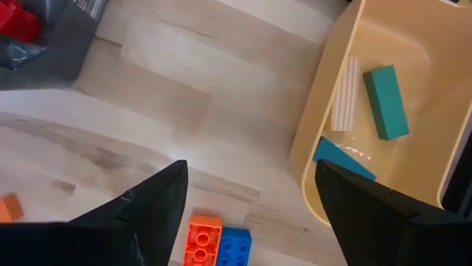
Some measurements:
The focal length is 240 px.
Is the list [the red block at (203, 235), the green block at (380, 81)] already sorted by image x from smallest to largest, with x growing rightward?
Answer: yes
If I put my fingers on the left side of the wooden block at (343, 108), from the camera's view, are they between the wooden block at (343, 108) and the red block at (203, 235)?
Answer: yes
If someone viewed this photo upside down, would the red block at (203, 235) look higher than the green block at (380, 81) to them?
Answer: yes
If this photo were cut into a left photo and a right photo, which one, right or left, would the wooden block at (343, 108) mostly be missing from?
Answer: left
